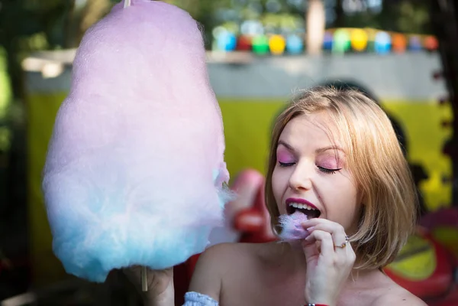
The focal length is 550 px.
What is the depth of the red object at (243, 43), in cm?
542.2
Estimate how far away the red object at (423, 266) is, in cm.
218.8
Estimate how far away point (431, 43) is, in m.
3.098
